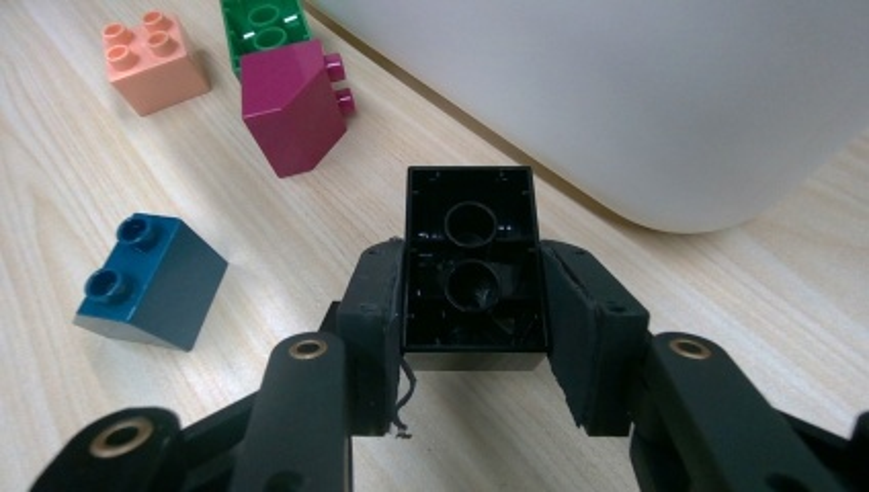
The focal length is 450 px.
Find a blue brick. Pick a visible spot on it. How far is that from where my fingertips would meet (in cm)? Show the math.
Where the fingertips would meet: pixel (469, 271), depth ≈ 11.2 cm
Blue brick: pixel (152, 288), depth ≈ 12.0 cm
Ahead = object depth - fingertip depth = 12.0 - 11.2 = 0.8 cm
Right of the fingertips ≈ -8.5 cm
Down from the fingertips ≈ 0.5 cm
Straight-line distance = √(ahead² + right² + down²) = √(0.8² + (-8.5)² + 0.5²) = 8.6 cm
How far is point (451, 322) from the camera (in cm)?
9.6
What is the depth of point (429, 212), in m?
0.112
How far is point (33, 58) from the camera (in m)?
0.214
